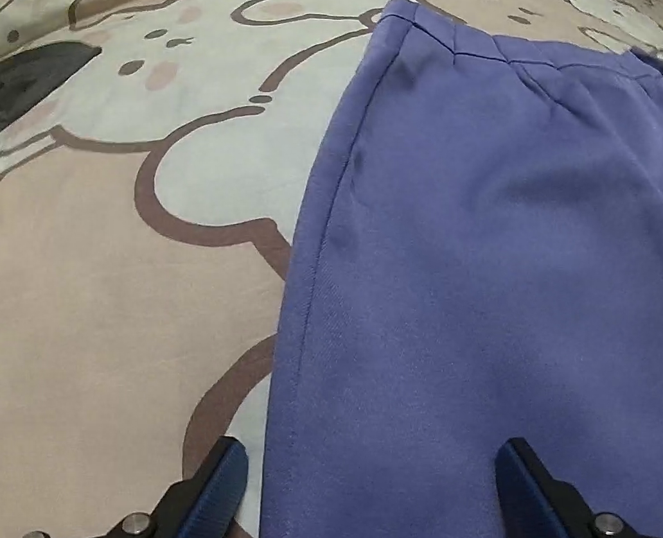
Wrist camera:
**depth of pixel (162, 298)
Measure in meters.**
approximately 0.140 meters

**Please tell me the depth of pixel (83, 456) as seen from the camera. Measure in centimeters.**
approximately 10.3 centimeters

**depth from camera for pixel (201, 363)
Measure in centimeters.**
approximately 12.3 centimeters

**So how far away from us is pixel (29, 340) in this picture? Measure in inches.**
approximately 5.1 inches

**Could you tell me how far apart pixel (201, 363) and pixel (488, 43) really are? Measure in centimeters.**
approximately 24.6 centimeters

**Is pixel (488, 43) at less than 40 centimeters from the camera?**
yep

